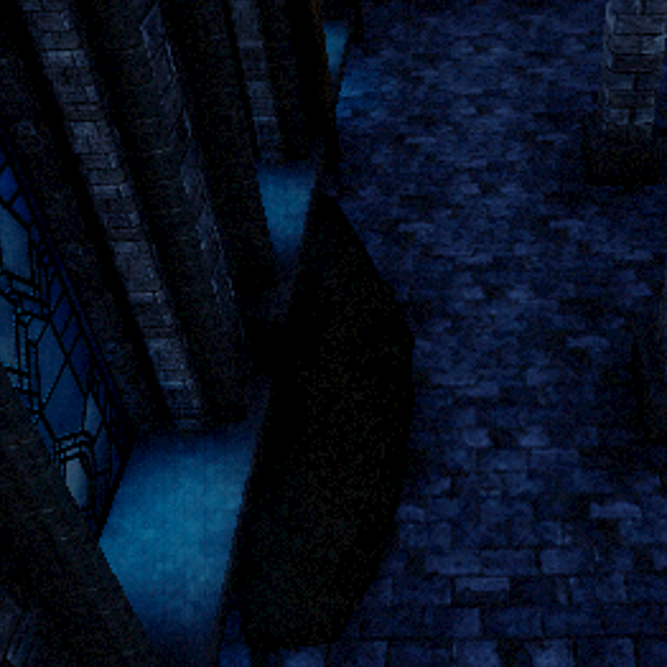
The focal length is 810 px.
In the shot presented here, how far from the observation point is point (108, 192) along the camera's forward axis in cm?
442

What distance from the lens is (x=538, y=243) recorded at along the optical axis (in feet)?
25.2

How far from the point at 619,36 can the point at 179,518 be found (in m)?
5.30

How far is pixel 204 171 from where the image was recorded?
19.0ft

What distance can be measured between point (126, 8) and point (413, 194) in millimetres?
5000

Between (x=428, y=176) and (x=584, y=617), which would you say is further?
(x=428, y=176)

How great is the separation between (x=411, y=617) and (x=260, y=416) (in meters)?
1.62

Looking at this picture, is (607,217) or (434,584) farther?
(607,217)

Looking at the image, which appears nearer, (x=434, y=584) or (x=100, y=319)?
(x=100, y=319)

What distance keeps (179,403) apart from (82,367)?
2.61ft

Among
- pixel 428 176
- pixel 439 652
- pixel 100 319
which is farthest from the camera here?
pixel 428 176

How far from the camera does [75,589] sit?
3914mm

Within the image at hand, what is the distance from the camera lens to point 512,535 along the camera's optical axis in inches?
231

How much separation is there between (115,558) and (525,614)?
251 centimetres

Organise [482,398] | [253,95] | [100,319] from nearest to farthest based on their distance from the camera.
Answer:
[100,319], [482,398], [253,95]

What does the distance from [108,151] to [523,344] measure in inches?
156

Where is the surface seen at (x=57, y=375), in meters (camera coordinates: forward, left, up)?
(4.83, 1.45, -0.16)

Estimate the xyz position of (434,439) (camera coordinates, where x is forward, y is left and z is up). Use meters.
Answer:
(6.45, -0.80, -0.74)

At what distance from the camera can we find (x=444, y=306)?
7305 millimetres

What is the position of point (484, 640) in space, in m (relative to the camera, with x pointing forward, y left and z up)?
(5.48, -0.98, -1.81)

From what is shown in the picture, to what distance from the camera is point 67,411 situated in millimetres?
4980

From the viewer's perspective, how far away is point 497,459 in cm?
625

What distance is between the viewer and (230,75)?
5368mm
